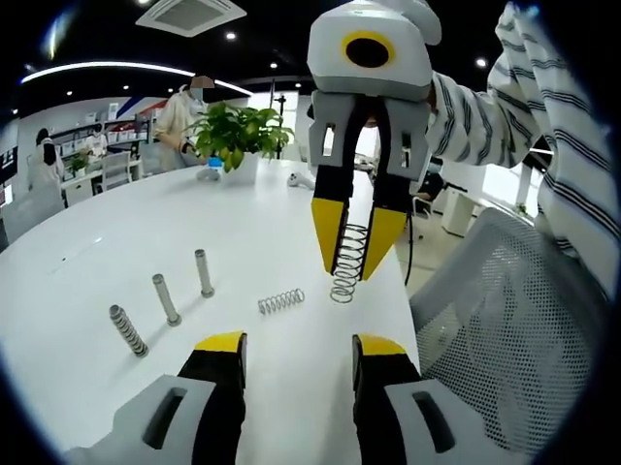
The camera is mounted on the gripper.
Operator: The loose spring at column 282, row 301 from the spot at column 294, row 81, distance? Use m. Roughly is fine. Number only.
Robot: 6.01
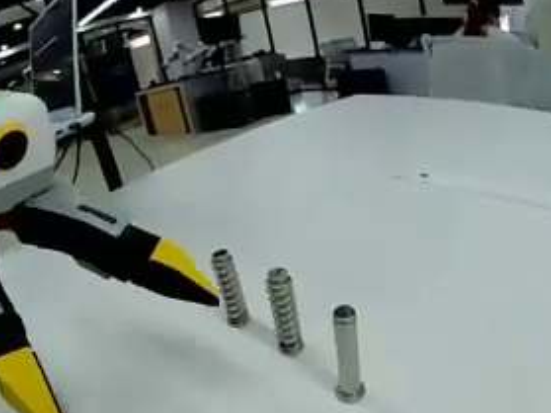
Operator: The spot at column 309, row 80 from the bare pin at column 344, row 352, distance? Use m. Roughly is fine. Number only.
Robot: 5.48
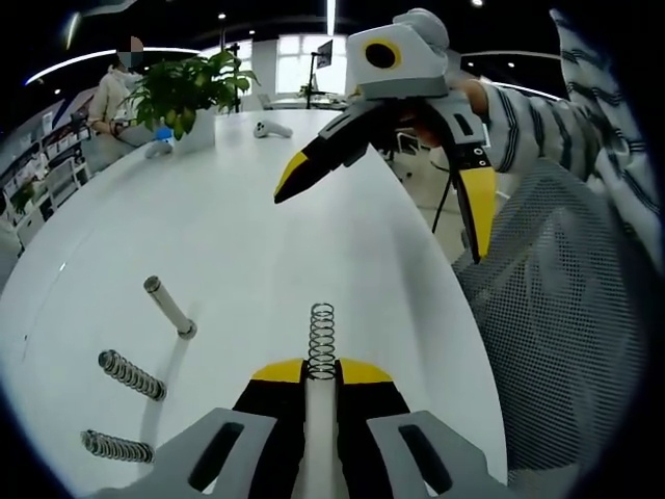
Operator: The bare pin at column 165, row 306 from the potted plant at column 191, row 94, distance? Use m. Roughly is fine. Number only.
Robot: 0.58
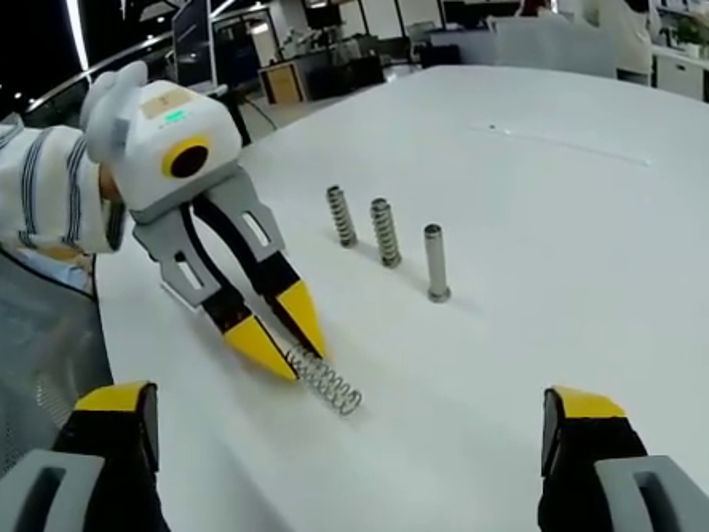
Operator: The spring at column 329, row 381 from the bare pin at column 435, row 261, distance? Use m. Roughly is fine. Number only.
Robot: 0.10
